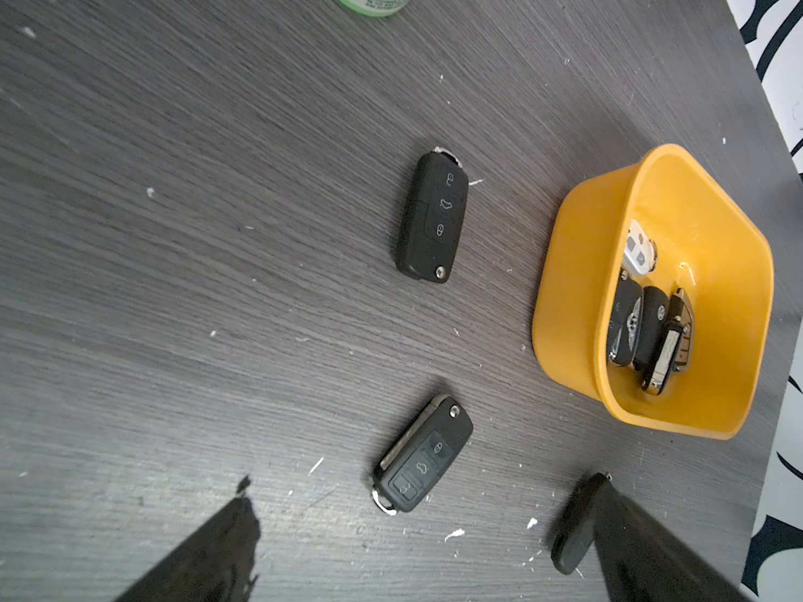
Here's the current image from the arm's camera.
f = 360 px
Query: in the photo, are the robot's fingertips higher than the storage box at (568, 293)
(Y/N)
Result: N
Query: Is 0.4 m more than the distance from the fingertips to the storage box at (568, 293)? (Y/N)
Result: Y
